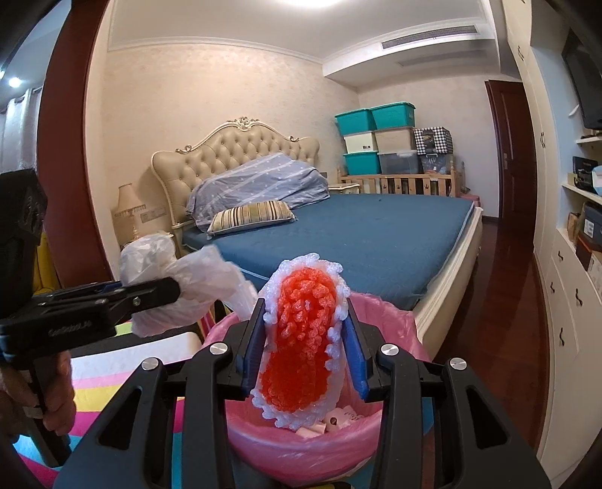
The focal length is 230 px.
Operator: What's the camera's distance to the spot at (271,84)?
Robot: It's about 241.3 centimeters away.
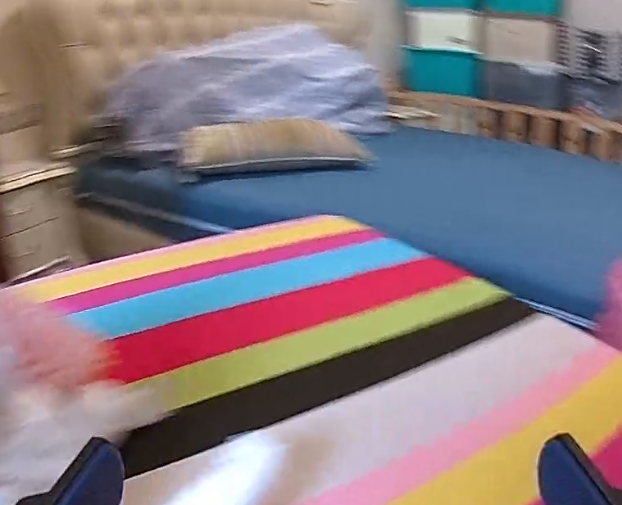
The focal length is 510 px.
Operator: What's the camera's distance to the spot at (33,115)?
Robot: It's about 177.5 centimeters away.
